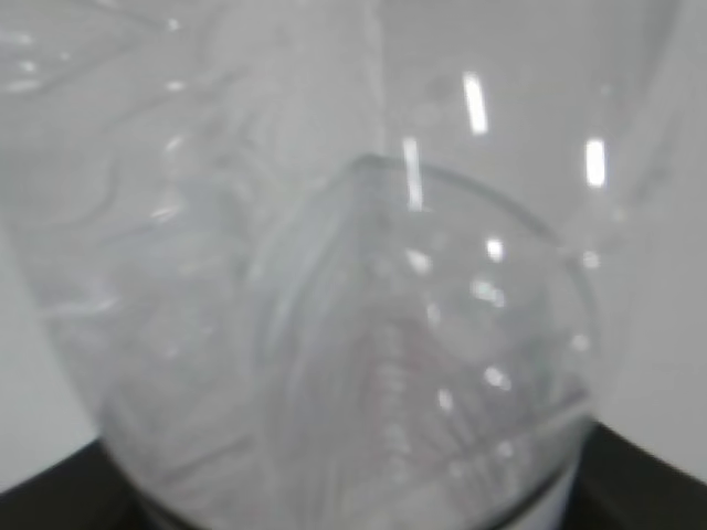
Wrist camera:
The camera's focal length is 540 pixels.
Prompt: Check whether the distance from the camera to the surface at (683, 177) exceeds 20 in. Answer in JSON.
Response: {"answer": false}

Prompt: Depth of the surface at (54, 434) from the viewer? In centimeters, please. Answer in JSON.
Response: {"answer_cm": 36.2}

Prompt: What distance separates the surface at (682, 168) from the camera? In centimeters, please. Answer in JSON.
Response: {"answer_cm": 29.9}

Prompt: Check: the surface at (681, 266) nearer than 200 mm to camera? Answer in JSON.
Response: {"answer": false}

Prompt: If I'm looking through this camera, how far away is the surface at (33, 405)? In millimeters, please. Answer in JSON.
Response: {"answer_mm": 362}

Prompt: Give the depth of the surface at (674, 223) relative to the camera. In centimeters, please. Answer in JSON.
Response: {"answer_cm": 28.9}

